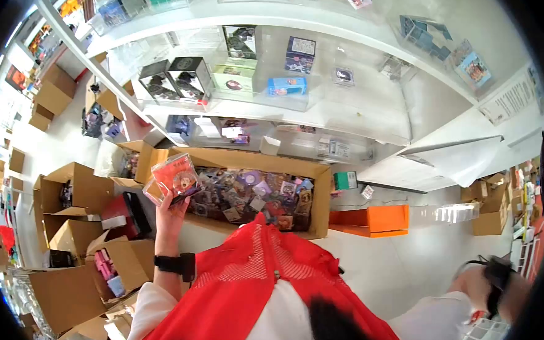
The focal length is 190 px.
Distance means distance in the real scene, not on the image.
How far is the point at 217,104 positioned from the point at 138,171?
2.397 ft

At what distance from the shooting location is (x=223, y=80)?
578 mm

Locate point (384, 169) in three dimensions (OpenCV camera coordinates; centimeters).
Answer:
(76.5, -0.4, 113.0)

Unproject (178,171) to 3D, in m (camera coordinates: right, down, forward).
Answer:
(-0.205, 0.002, 0.383)

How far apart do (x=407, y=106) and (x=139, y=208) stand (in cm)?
173.2

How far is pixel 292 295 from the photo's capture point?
0.707ft

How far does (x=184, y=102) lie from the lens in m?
0.634

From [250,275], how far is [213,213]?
0.903 meters

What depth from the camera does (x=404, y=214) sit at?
0.616 metres

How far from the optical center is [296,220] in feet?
3.602

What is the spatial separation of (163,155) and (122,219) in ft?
1.755

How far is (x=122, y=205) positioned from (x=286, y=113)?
4.579ft

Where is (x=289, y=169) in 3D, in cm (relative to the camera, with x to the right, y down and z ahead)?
(10.9, -0.4, 116.6)

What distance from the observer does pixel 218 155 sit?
3.940ft

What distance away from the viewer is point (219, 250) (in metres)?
0.409

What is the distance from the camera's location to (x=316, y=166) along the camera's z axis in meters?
0.990

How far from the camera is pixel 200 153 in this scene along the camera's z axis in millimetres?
1166
